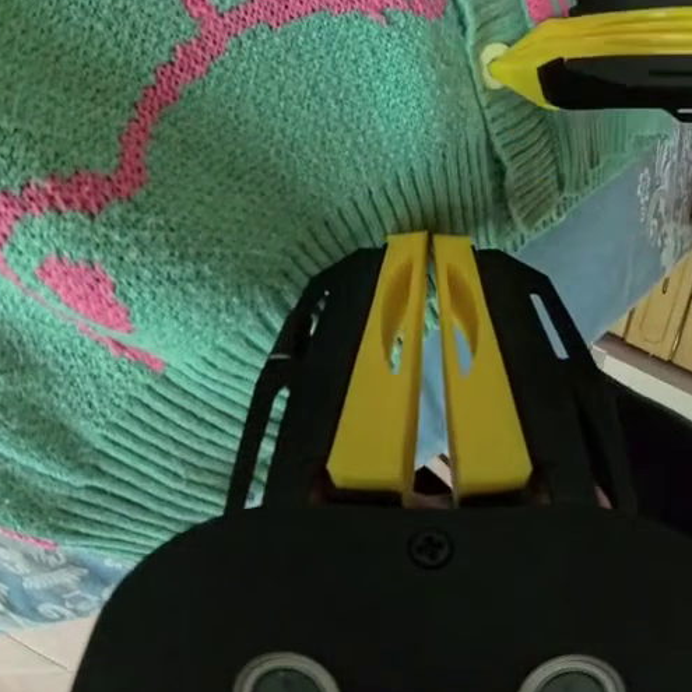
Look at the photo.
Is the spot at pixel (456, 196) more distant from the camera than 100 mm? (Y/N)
Y.
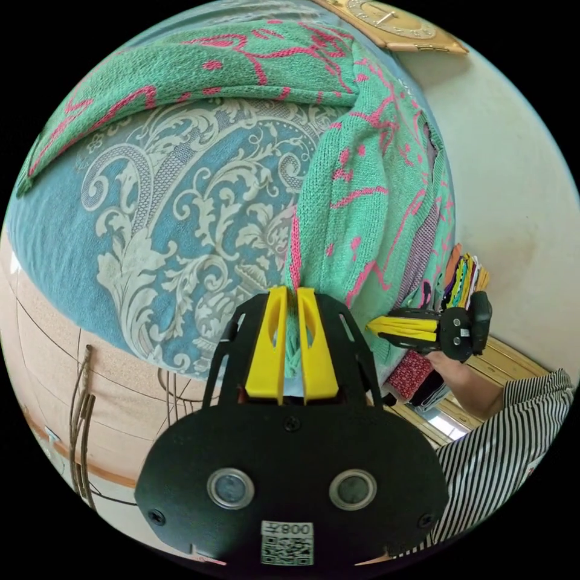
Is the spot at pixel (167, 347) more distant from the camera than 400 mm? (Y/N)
N.
